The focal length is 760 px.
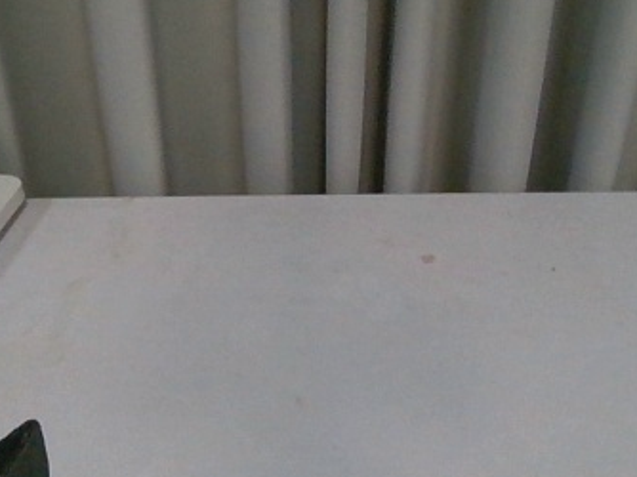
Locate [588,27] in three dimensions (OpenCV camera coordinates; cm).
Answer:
(19.6, -15.4, 57.0)

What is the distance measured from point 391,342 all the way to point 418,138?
0.220m

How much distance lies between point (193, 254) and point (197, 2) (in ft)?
0.656

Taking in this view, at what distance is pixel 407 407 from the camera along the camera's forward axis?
36.4cm

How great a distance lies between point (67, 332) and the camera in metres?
0.417

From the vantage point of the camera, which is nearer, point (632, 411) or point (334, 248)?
point (632, 411)

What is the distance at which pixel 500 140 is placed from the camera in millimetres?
587

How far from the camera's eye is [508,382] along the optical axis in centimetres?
38.2

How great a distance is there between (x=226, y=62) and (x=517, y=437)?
37.2 cm

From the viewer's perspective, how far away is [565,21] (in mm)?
577

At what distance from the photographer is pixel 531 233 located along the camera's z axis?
519 millimetres

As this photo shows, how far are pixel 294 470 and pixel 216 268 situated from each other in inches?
7.14

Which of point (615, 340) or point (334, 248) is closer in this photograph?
point (615, 340)

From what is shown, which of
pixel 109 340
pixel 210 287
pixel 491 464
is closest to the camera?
pixel 491 464

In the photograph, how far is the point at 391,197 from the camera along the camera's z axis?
57.1 centimetres

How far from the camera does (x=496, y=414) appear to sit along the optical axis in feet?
1.182

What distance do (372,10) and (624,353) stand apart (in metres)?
0.301

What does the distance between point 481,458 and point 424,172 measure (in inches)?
12.09

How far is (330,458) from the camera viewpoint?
334 millimetres

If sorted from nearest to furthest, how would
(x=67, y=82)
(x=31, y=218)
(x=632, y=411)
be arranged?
(x=632, y=411) → (x=31, y=218) → (x=67, y=82)

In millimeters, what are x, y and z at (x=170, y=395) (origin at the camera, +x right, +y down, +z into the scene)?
(-74, 78, 372)

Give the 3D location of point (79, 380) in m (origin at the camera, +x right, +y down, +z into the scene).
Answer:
(-0.123, 0.073, 0.382)

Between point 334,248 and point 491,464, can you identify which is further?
point 334,248
